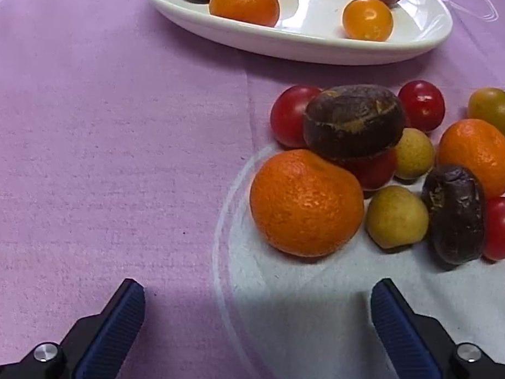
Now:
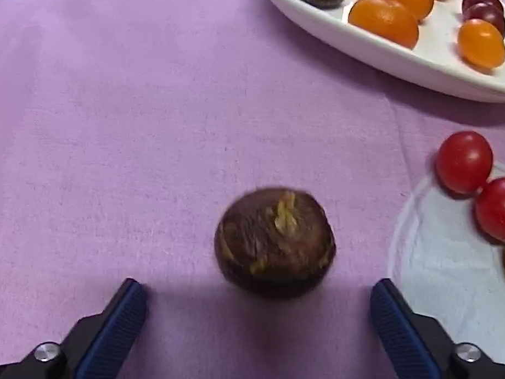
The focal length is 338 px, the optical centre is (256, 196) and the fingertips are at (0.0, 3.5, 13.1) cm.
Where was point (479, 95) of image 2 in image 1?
[347, 58]
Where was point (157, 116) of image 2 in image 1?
[43, 112]
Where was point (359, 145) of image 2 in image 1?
[207, 119]
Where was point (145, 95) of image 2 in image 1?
[38, 97]
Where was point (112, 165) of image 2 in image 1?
[7, 154]
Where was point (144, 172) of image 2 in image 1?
[27, 156]
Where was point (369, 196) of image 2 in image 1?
[209, 161]
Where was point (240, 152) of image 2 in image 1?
[100, 135]
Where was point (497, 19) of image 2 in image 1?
out of view
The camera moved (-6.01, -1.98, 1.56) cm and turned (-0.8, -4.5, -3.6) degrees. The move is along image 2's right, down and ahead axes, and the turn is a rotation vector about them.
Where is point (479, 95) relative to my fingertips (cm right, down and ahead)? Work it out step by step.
Match in image 1: (347, 58)
Lens distortion: too large to triangulate
Depth ≈ 15.2 cm
Right of the camera ≈ 12.4 cm
Down from the camera ≈ -5.6 cm
Offset = (right, down, depth) − fingertips = (12.4, -5.6, 15.2) − (0.0, 3.5, 13.1) = (12.4, -9.1, 2.1) cm
Would the fingertips close on that exact spot? no
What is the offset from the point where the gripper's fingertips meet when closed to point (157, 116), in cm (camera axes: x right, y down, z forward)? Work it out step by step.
Match in image 1: (43, 112)
Lens distortion: too large to triangulate
Depth ≈ 16.2 cm
Right of the camera ≈ -5.0 cm
Down from the camera ≈ -4.1 cm
Offset = (right, down, depth) − fingertips = (-5.0, -4.1, 16.2) − (0.0, 3.5, 13.1) = (-5.0, -7.6, 3.1) cm
Would the fingertips close on that exact spot? no
